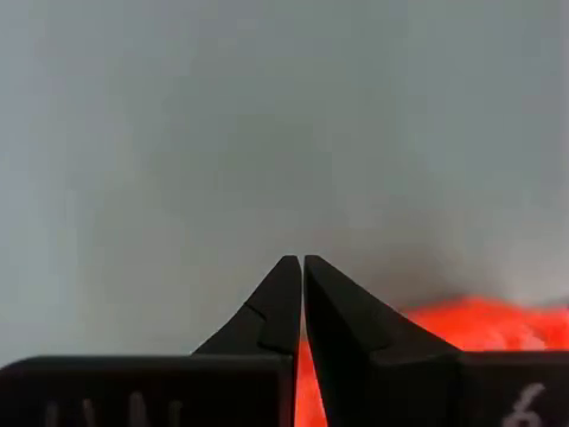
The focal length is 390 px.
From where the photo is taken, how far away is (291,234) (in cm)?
21.7

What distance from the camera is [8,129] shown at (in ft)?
0.589

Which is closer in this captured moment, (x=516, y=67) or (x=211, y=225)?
(x=211, y=225)

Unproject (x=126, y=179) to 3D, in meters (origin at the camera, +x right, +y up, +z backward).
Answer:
(-0.080, 0.017, -0.194)

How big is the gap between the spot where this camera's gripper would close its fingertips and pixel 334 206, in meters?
0.116

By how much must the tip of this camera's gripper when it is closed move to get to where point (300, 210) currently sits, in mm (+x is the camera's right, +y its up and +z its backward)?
(1, 20, -108)

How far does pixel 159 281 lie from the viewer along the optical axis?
203mm

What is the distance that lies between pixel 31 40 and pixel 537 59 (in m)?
0.282

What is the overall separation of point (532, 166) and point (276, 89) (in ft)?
0.560

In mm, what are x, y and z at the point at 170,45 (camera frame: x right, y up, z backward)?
(-57, 84, -192)

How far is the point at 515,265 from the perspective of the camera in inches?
10.00

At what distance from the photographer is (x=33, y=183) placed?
0.605ft

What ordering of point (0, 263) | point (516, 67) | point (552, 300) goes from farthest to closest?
point (552, 300) > point (516, 67) > point (0, 263)

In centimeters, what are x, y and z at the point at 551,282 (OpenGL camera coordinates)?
(17.8, -4.6, -26.2)

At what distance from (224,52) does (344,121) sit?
7.4 cm

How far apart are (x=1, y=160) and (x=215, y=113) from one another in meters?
0.105

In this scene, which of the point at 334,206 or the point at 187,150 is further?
the point at 334,206

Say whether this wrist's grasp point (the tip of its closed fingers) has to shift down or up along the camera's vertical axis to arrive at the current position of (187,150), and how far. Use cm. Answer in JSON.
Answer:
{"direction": "up", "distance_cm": 5.1}

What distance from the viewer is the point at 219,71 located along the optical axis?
199 millimetres

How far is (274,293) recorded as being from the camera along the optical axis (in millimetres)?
82

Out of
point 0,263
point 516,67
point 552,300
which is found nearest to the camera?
point 0,263

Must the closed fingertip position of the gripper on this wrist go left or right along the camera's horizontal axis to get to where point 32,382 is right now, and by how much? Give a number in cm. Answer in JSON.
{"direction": "left", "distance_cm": 3.1}

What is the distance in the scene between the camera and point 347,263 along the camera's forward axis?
0.745 feet

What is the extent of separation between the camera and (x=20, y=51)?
177 millimetres

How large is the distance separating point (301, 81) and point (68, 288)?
162 millimetres

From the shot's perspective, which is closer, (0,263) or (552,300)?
(0,263)

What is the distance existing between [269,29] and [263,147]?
0.061 m
